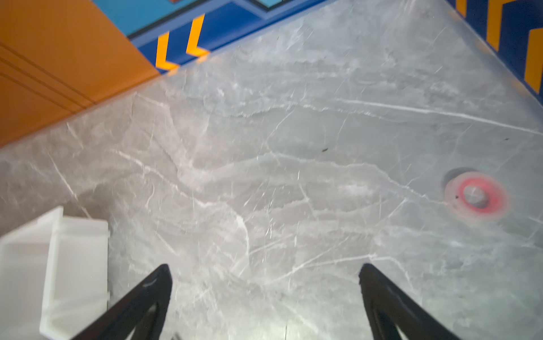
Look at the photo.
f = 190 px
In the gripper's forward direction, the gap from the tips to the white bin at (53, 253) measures 11.7 centimeters.
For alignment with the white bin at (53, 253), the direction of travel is left.
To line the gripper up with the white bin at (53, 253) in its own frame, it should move 29.0 centimeters to the left and 12.3 centimeters down.
